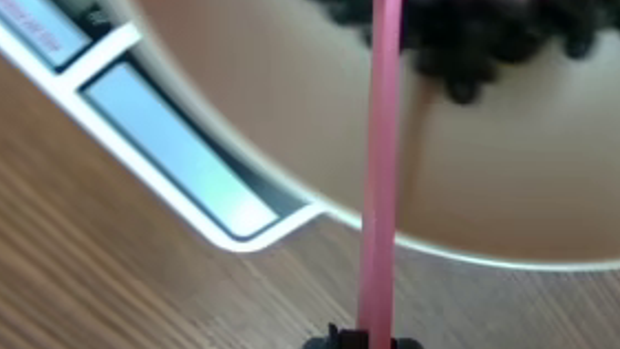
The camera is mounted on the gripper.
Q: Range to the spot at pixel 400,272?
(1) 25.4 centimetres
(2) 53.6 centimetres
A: 1
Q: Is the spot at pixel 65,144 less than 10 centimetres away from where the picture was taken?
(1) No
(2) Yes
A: 1
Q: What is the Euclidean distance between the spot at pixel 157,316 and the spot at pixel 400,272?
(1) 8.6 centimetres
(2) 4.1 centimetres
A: 1
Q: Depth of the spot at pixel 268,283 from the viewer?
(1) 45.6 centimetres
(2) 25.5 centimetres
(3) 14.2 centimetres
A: 2
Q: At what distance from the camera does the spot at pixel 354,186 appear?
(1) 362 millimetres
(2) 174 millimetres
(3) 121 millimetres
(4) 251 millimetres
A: 3
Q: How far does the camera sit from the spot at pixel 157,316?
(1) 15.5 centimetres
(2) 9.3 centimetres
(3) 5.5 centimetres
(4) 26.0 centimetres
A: 4
